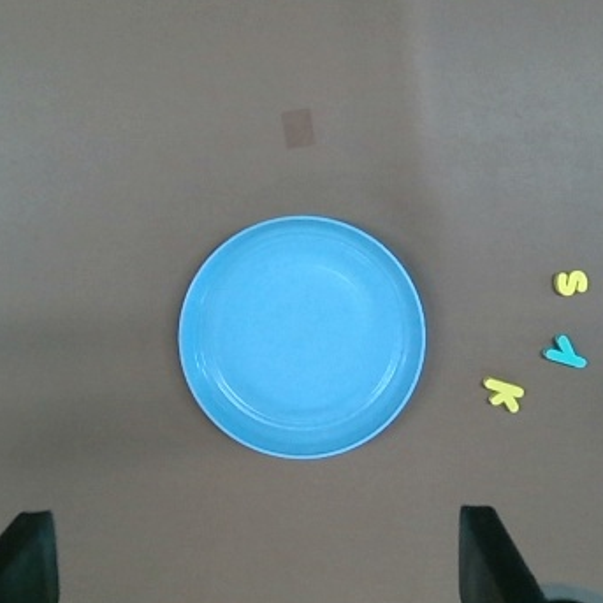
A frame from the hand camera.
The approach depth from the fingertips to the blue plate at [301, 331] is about 0.397 m.
